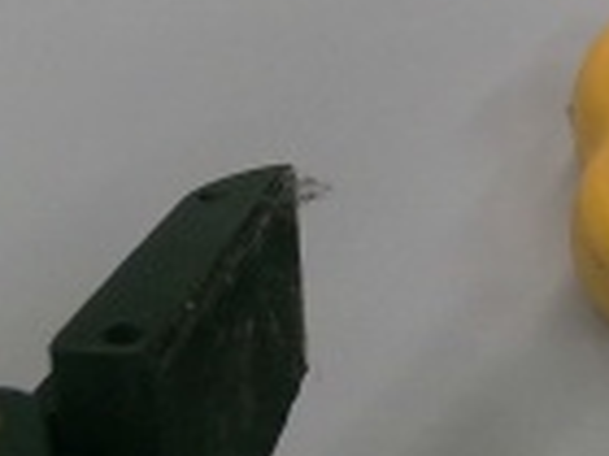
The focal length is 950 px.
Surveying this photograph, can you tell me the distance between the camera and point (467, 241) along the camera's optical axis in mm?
168

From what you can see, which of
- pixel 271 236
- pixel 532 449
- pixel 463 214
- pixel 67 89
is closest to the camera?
pixel 271 236

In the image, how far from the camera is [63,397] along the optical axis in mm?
73

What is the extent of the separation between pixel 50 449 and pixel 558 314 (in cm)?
10.5

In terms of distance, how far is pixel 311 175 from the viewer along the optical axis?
18.0 cm

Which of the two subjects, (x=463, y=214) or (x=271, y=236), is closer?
(x=271, y=236)

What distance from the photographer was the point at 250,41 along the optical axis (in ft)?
0.647

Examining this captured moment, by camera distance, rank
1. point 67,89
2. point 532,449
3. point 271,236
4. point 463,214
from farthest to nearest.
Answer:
point 67,89, point 463,214, point 532,449, point 271,236

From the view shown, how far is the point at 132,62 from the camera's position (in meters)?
0.199

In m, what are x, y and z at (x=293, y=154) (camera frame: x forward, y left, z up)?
(0.183, 0.001, 0.014)

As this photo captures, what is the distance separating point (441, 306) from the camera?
0.536 ft

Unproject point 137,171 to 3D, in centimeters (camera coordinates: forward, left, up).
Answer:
(18.7, 3.0, 1.1)

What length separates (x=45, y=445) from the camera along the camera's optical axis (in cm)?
7.0

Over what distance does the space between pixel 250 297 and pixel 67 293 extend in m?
0.097

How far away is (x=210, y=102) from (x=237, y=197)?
99 mm

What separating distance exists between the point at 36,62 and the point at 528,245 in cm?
10.6

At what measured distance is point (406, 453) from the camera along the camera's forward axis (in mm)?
153

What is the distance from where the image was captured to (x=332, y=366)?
16.2 cm

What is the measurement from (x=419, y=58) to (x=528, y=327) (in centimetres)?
6.1

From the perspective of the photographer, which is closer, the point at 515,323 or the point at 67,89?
the point at 515,323

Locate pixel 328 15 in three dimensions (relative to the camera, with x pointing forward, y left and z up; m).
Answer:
(0.197, -0.005, 0.044)

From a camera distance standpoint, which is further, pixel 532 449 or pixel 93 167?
pixel 93 167

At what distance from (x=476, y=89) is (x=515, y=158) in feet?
0.058
